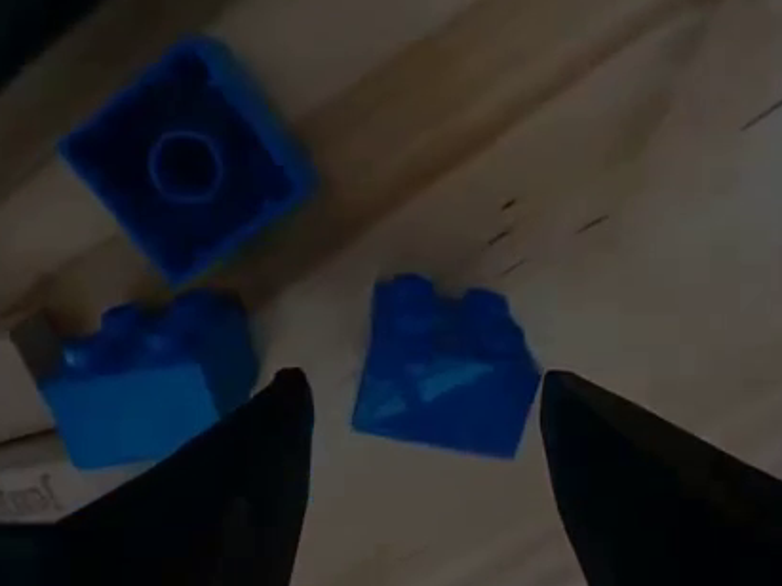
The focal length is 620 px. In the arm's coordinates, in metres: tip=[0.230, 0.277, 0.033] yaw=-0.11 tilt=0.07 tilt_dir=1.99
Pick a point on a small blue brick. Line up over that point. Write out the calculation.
Small blue brick: pixel (442, 366)
Where the gripper would land: (435, 399)
Offset right in the picture ≈ 0.000 m
Offset up in the picture ≈ 0.007 m
Picture right, in the arm's axes = (cos(yaw), sin(yaw)) = (cos(-0.11), sin(-0.11)) = (0.994, -0.110)
Picture up, in the arm's axes = (-sin(yaw), cos(yaw)) = (0.110, 0.994)
Move = offset right × picture right + offset up × picture up = 0.000 × (0.994, -0.110) + 0.007 × (0.110, 0.994) = (0.001, 0.007) m
New position = tip + move = (0.230, 0.277) + (0.001, 0.007) = (0.231, 0.284) m
Distance to move = √(0.001² + 0.007²) = 0.007 m
Lined up to begin with (within 0.02 m)? 0.007 < 0.02, so yes
